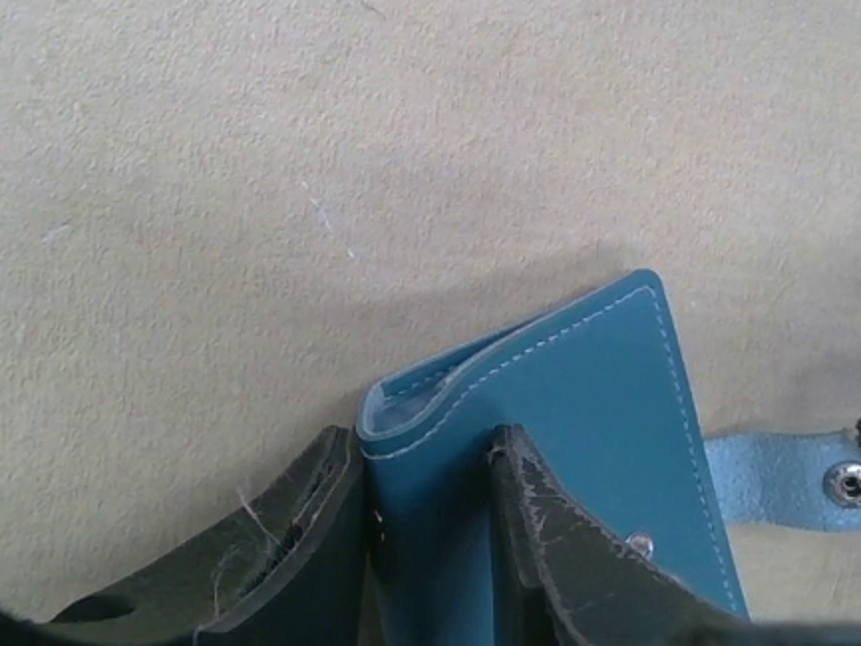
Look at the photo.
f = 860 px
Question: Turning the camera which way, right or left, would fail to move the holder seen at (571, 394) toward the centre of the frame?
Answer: left

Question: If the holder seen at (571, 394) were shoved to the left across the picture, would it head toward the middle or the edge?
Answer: the middle

